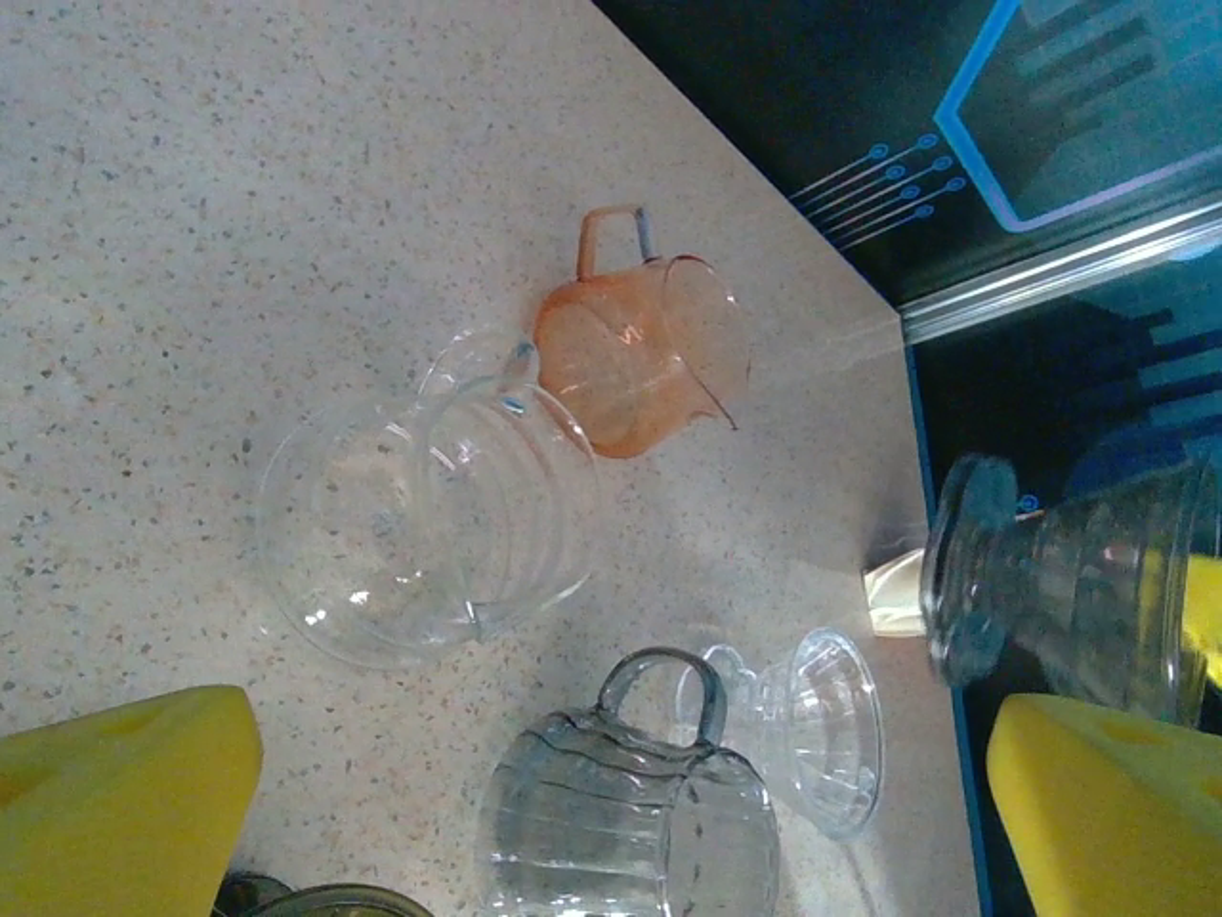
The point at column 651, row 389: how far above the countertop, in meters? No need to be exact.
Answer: It's 0.06 m up.
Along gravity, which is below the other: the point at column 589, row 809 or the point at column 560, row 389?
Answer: The point at column 560, row 389 is lower.
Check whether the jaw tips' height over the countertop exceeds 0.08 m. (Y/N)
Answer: Y
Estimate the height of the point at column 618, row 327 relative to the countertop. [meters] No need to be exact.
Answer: It's 0.05 m up.
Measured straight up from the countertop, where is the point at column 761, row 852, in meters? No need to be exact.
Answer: Its height is 0.10 m.
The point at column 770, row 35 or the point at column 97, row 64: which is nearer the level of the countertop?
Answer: It's the point at column 97, row 64.
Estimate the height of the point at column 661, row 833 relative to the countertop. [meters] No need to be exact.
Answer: Its height is 0.10 m.
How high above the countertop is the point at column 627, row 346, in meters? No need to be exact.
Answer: It's 0.05 m up.
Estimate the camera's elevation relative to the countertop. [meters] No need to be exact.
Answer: It's 0.27 m up.
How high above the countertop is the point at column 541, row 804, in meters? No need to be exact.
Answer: Its height is 0.05 m.
